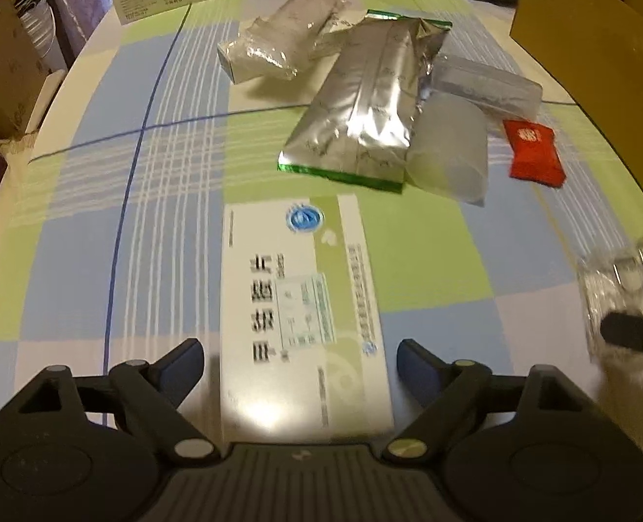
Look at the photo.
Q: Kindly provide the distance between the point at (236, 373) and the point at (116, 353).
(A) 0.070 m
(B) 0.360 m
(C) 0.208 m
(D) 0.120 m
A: A
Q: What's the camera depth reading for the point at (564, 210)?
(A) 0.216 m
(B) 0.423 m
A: A
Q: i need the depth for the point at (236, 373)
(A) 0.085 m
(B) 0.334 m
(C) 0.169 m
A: C
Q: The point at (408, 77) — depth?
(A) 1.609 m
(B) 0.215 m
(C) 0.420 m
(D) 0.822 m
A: B
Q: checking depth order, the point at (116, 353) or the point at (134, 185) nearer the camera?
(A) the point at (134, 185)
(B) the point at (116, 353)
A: B
